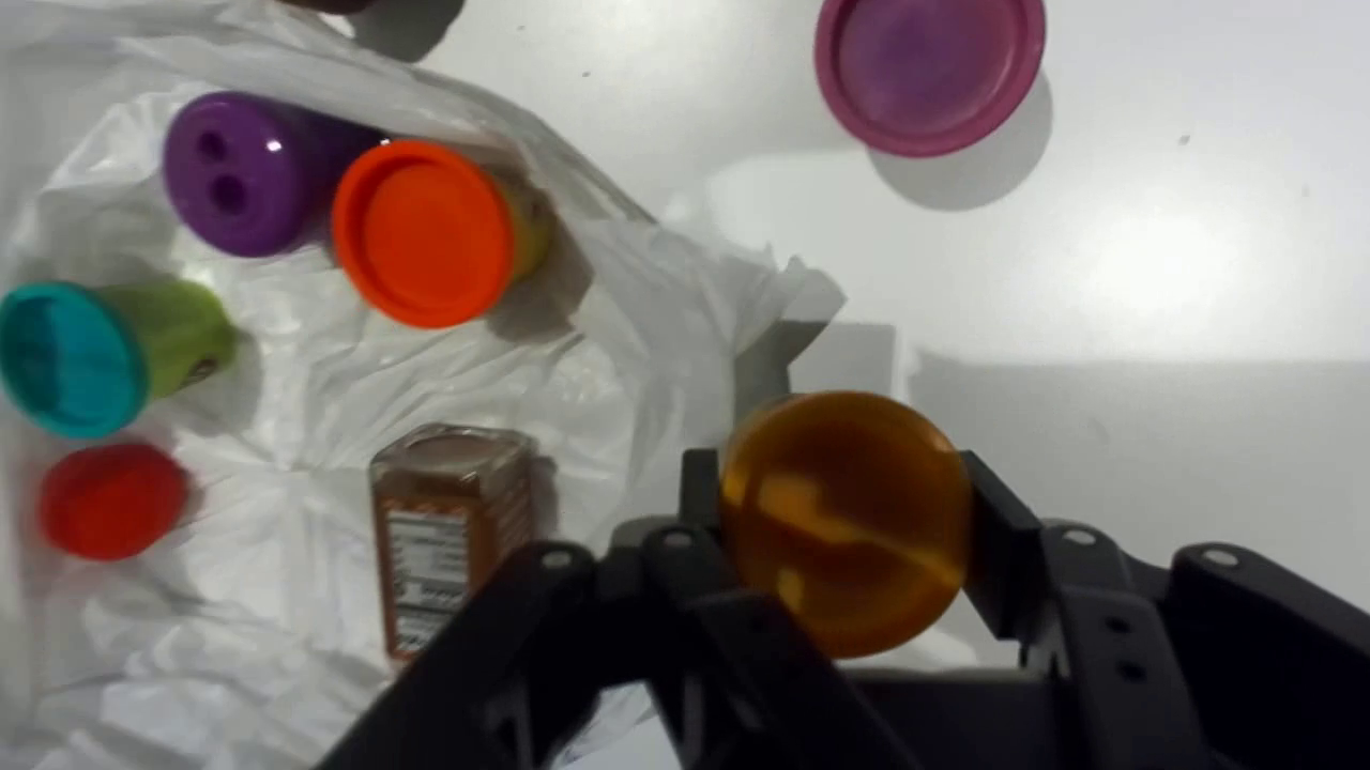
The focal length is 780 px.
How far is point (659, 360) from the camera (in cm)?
22.2
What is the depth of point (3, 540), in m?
0.27
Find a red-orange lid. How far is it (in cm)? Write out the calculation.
Location: (429, 235)
Opposite edges: (350, 166), (498, 299)
Size in pixels = √((498 - 350)² + (299 - 166)²) = 199 px
Physical size ≈ 5.3 cm
Distance = focal length × physical size / size in pixels = 780 × 5.3 / 199 = 20.8 cm
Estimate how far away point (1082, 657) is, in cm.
8.9
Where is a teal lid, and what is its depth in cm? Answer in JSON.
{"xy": [75, 358], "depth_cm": 25.1}
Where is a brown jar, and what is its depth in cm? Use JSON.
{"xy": [450, 535], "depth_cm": 25.2}
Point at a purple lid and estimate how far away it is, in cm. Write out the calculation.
Location: (241, 176)
Opposite edges: (163, 150), (332, 200)
Size in pixels = √((332 - 163)² + (200 - 150)²) = 176 px
Physical size ≈ 4.7 cm
Distance = focal length × physical size / size in pixels = 780 × 4.7 / 176 = 20.8 cm
